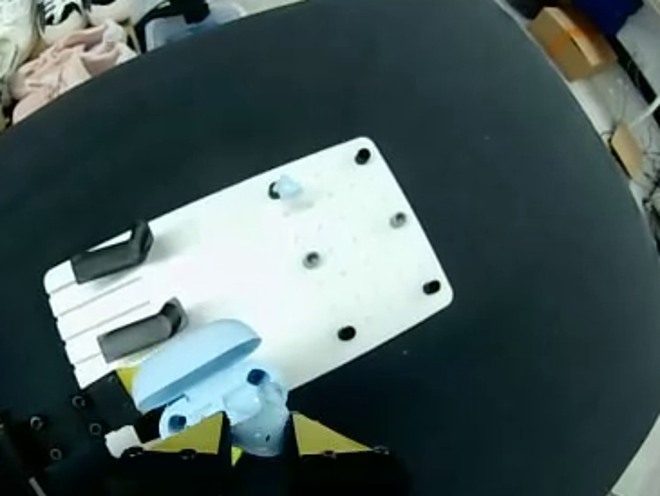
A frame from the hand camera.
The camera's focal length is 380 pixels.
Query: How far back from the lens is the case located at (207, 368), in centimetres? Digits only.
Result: 11.4
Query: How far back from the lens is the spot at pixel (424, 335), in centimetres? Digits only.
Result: 30.3
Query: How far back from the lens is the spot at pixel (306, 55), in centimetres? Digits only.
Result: 35.0
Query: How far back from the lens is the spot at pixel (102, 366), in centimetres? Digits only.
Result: 23.5
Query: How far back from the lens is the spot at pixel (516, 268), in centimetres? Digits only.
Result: 34.1
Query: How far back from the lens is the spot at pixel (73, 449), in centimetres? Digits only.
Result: 10.2
